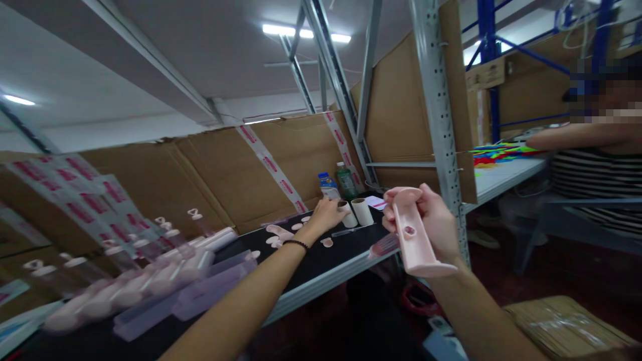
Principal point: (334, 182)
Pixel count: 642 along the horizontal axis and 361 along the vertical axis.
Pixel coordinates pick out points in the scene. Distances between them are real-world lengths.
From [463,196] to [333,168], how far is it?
0.48 meters

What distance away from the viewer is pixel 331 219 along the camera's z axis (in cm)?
37.3

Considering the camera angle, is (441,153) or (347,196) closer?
(441,153)

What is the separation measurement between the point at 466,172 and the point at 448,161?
67 mm

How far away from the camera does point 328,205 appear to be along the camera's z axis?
0.40m

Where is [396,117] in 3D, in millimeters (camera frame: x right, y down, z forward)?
(208, -292, 551)

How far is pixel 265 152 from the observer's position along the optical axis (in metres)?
0.63

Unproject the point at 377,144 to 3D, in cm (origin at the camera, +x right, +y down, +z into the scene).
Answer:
(18.2, -21.7, 69.8)

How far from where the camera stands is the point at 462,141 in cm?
41.1

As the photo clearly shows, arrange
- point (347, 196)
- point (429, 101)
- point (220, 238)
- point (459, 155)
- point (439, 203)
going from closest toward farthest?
point (439, 203)
point (429, 101)
point (459, 155)
point (220, 238)
point (347, 196)

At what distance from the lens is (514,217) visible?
0.91 meters

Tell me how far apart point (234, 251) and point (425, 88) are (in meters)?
0.87

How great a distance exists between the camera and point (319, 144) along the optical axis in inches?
27.90

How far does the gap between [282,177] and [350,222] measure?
373 mm

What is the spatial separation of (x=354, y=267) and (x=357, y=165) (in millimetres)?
570

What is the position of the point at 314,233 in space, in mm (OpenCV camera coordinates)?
(-42, 135, 332)

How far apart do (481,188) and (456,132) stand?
30.4 centimetres

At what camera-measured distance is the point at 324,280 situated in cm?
32.4

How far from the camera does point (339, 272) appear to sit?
337mm

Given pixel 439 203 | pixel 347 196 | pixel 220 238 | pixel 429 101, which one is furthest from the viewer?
pixel 347 196

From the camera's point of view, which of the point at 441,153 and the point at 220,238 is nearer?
the point at 441,153

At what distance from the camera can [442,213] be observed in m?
0.19
